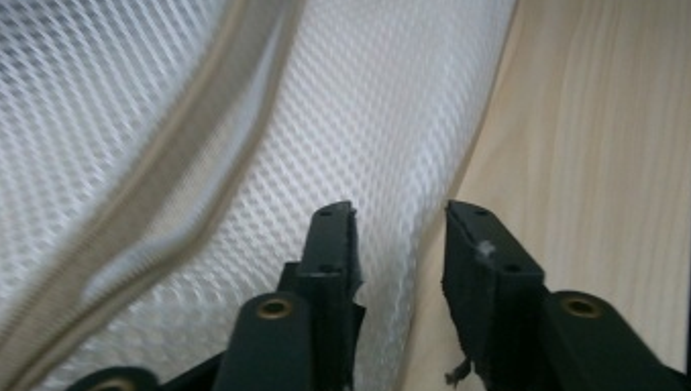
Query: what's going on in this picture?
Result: a black two-fingered gripper is open over the edge of some white mesh fabric with beige trim, lying on a light wood-grain surface.
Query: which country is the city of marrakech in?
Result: marrakech is in morocco.
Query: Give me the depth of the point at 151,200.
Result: roughly 4.9 in
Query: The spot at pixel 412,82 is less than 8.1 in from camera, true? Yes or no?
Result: yes
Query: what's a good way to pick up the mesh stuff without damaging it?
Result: pinch a loose fold or the edge gently and lift slowly so the mesh doesn't snag.
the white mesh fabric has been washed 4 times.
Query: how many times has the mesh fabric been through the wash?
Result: it's been washed 4 times.
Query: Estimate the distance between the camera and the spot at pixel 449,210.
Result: roughly 3.8 in
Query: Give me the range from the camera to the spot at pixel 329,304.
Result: roughly 2.8 in
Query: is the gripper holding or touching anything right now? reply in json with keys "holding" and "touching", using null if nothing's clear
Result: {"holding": null, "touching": null}
